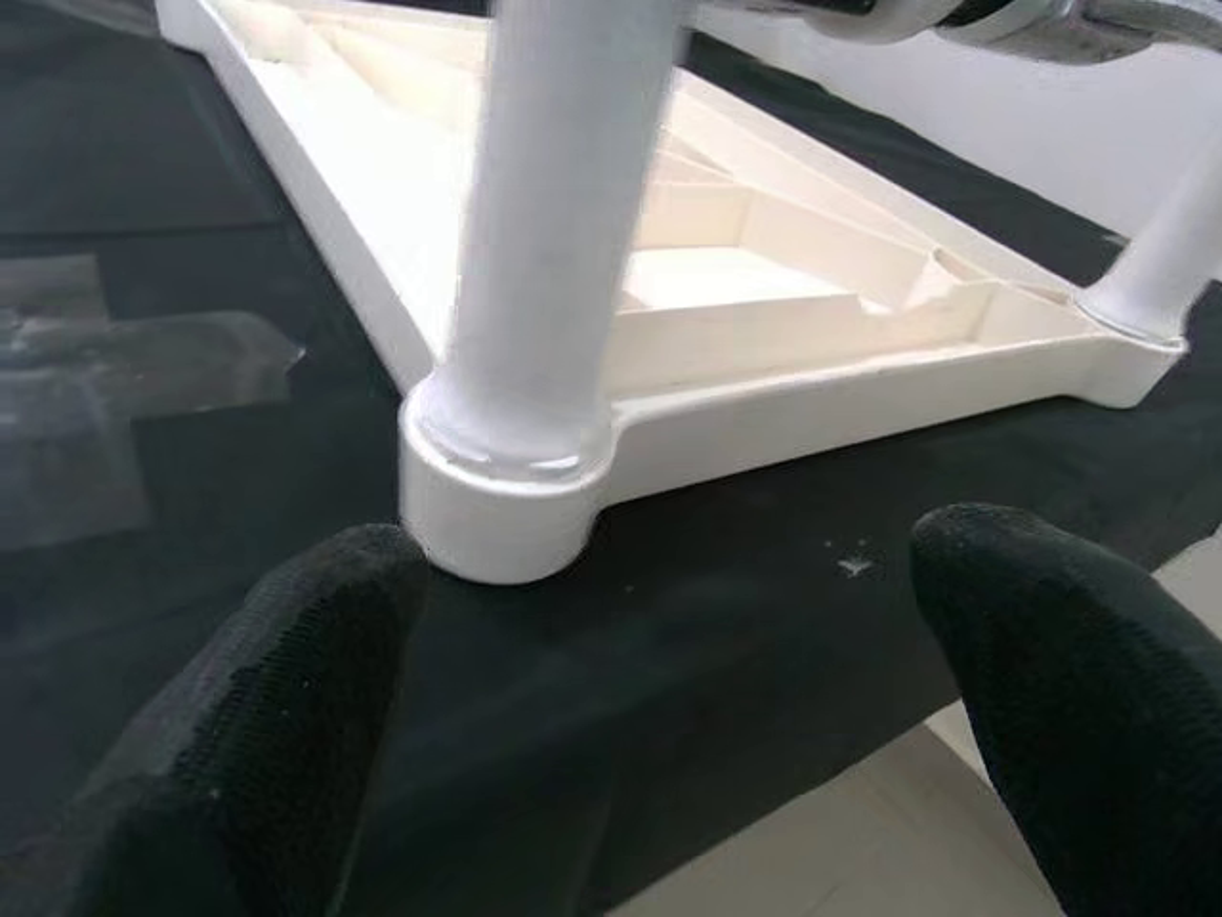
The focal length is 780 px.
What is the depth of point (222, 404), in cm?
25.2
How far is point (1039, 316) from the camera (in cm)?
37.4
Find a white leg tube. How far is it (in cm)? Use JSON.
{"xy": [1142, 297], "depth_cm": 38.0}
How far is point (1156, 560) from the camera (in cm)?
37.6
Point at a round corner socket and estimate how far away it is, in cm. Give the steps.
Location: (489, 530)
Endpoints: (401, 477), (589, 530)
Apparent size = sqrt((589 - 401)^2 + (530 - 477)^2) = 195 px
Real size: about 5.1 cm
Depth = focal length * real size / apparent size = 780 * 5.1 / 195 = 20.4 cm
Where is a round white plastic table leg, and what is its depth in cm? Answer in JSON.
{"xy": [506, 428], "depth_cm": 19.4}
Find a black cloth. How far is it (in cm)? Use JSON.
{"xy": [608, 715], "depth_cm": 19.4}
